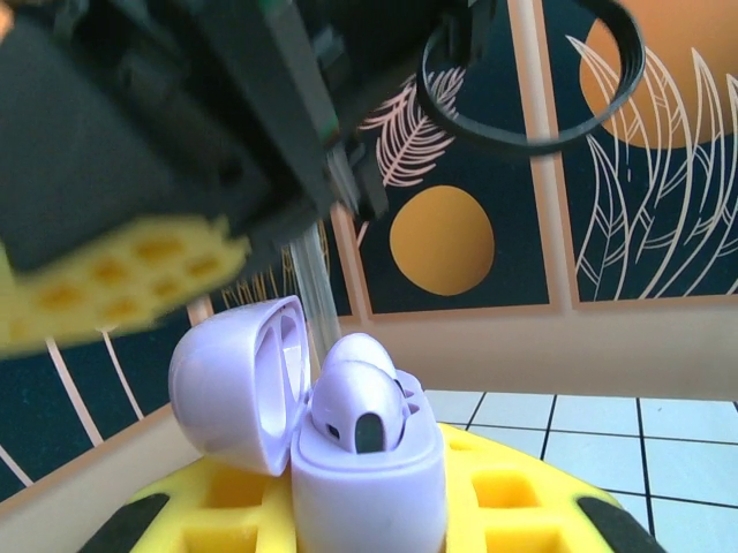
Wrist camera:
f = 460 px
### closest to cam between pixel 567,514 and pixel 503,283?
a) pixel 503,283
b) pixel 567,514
b) pixel 567,514

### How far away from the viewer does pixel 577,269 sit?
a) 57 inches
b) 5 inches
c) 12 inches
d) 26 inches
d) 26 inches

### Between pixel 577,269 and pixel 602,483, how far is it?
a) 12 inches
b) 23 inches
a) 12 inches

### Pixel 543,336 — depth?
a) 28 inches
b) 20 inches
a) 28 inches

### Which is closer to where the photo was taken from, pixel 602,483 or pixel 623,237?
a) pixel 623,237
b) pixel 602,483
b) pixel 602,483

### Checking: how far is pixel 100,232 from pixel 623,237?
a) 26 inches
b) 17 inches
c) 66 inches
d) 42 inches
a) 26 inches

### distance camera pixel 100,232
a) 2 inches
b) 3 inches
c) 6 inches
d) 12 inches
b) 3 inches

